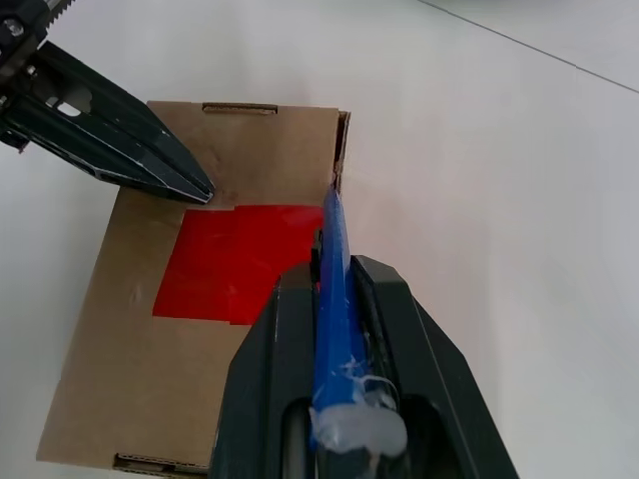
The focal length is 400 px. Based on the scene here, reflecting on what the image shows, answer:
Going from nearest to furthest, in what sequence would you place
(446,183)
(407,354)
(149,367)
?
(407,354), (149,367), (446,183)

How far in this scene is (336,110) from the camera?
0.566 feet

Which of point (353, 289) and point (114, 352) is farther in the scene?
point (114, 352)

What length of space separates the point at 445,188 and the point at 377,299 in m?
0.17

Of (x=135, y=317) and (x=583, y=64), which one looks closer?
(x=135, y=317)

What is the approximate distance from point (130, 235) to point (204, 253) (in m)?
0.03

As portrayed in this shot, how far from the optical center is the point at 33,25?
123 millimetres

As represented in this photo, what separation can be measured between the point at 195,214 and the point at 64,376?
0.07 m

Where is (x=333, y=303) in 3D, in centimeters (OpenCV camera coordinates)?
(0.2, 1.1, 7.0)

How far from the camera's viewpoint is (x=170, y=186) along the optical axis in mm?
145

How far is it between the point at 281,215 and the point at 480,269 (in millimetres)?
112

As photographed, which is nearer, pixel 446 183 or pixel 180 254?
pixel 180 254

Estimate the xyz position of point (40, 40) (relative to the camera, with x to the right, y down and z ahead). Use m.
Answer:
(-0.093, -0.066, 0.127)

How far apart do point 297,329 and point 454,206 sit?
0.17 metres

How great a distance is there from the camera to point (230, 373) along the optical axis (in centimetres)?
6.2

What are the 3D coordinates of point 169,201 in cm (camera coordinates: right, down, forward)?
(-6.1, -1.6, 15.9)

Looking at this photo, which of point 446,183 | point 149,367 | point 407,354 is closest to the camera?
point 407,354

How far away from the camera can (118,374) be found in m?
0.13

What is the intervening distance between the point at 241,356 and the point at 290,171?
0.11m

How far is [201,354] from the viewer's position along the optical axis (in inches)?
5.23

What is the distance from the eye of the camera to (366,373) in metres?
0.06

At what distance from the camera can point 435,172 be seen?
224 millimetres

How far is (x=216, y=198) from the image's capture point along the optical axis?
159 millimetres
